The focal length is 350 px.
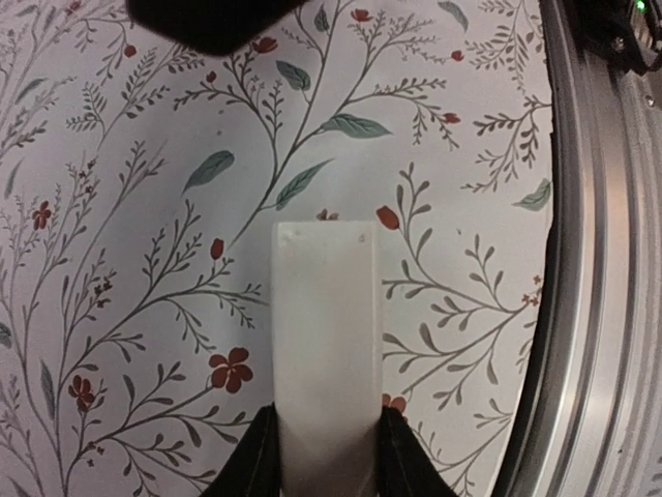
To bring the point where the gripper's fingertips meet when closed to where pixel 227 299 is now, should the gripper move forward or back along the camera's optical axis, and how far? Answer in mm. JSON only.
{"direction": "forward", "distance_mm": 39}

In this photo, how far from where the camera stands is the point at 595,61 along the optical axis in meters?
0.17

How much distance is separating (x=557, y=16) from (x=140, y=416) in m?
0.34

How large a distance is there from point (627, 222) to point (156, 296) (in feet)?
0.79

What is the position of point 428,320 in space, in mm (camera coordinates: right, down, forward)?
(40, 31, 134)

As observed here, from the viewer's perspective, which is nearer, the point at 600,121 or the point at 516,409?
the point at 516,409

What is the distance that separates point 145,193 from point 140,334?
61 millimetres

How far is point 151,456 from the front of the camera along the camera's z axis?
117mm

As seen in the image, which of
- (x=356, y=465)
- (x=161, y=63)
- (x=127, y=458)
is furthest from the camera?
(x=161, y=63)

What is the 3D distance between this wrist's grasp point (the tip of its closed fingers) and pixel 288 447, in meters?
0.02

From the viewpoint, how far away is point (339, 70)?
0.516 feet

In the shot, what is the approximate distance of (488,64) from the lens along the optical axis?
0.16 metres

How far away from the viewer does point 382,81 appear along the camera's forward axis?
157mm

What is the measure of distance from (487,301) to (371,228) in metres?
0.08

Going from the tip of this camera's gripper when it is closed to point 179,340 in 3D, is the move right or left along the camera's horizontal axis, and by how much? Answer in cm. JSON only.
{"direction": "left", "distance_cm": 5.9}

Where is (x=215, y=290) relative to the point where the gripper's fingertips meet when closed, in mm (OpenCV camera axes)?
(-45, -33, 40)

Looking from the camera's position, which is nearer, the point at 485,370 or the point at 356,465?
the point at 356,465

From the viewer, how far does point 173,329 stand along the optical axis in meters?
0.13

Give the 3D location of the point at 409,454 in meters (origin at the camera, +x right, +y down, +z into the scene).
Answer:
(0.018, 0.047, 0.068)

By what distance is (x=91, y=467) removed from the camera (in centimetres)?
11.3

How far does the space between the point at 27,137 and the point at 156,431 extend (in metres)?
0.17

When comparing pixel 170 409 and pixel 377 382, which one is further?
pixel 170 409

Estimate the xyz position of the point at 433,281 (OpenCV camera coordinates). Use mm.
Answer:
(43, 15, 138)

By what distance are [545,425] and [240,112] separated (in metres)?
0.20

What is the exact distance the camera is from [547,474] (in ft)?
0.39

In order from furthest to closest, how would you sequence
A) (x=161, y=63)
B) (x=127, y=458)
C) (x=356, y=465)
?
(x=161, y=63)
(x=127, y=458)
(x=356, y=465)

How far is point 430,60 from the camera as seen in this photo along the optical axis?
6.37 inches
